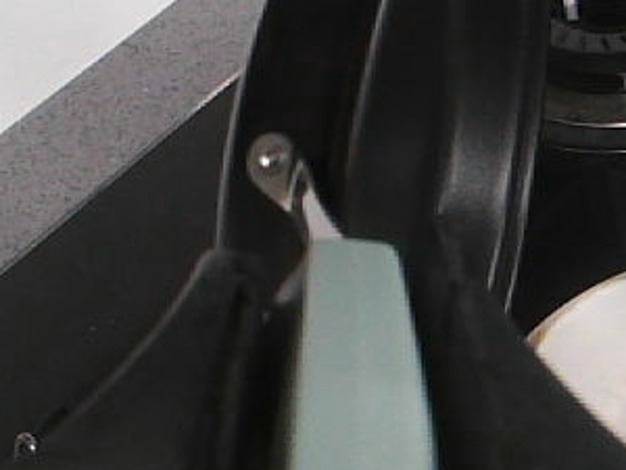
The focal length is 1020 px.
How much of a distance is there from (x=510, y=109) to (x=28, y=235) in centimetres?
34.2

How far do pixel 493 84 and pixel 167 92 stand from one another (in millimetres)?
353

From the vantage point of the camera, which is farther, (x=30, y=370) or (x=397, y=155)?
(x=30, y=370)

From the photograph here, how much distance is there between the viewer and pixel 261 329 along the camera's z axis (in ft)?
0.350

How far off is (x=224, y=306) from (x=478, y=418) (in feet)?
0.099

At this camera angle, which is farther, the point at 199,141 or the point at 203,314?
the point at 199,141

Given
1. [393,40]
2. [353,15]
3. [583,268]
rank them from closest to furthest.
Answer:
[353,15], [393,40], [583,268]

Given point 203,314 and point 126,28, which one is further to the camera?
point 126,28

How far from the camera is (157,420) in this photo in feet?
0.275

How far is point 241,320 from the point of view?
0.103m

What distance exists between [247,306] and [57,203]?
0.484 m

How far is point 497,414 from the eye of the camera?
0.086 m

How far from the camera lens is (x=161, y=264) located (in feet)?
1.698

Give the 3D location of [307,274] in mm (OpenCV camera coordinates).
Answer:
(-1, 4, 109)

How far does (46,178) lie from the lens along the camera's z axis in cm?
58.7

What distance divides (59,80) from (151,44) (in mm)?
62

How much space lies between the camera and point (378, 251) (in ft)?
0.368

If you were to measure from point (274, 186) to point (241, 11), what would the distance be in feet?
1.667

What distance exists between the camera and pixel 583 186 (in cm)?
47.0

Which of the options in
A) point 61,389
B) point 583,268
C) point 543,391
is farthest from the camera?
point 61,389

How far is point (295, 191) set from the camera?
0.519ft

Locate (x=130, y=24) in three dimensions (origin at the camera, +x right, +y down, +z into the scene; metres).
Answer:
(-0.116, -0.133, 0.643)

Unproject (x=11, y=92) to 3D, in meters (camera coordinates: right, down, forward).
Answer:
(-0.179, -0.084, 0.610)
